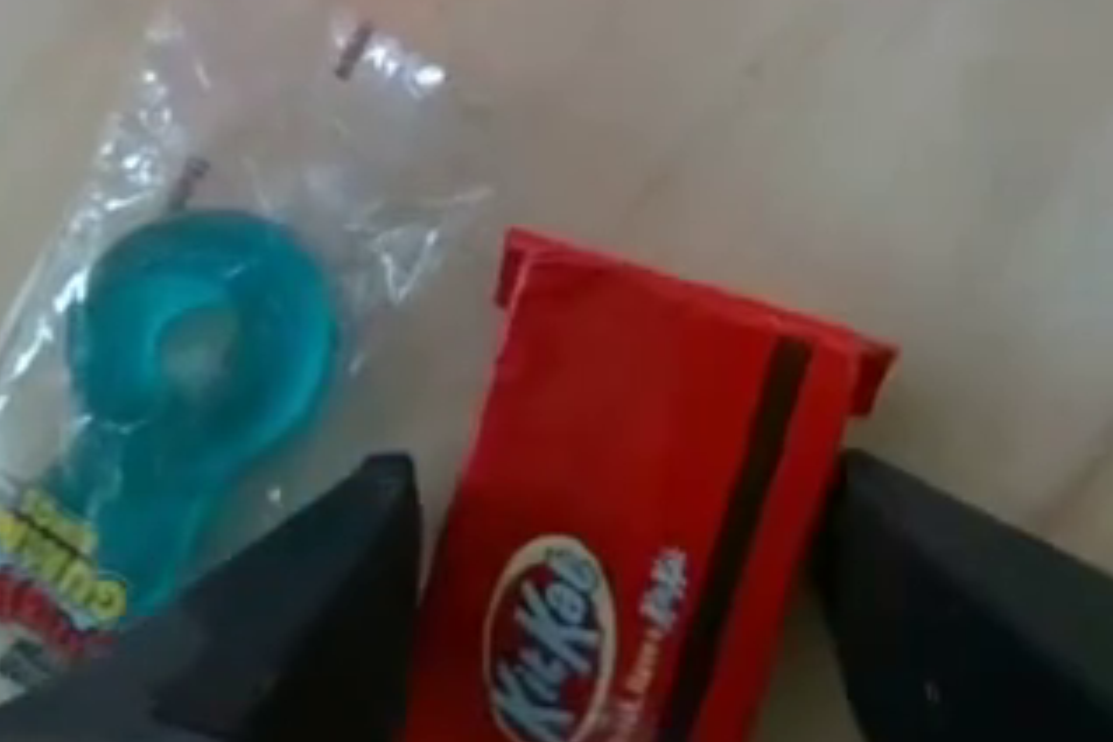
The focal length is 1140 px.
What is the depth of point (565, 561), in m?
0.091
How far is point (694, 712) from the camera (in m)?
0.088
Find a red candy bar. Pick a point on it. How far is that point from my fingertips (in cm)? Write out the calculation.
Where the fingertips would meet: pixel (626, 502), depth ~ 11.0 cm
Red candy bar: pixel (677, 397), depth ~ 8.9 cm
Ahead = object depth - fingertip depth = 8.9 - 11.0 = -2.1 cm
Right of the fingertips ~ 0.2 cm
Down from the fingertips ~ -1.2 cm
Straight-line distance = sqrt(ahead**2 + right**2 + down**2) = sqrt((-2.1)**2 + 0.2**2 + (-1.2)**2) = 2.4 cm
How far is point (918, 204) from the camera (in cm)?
10.4
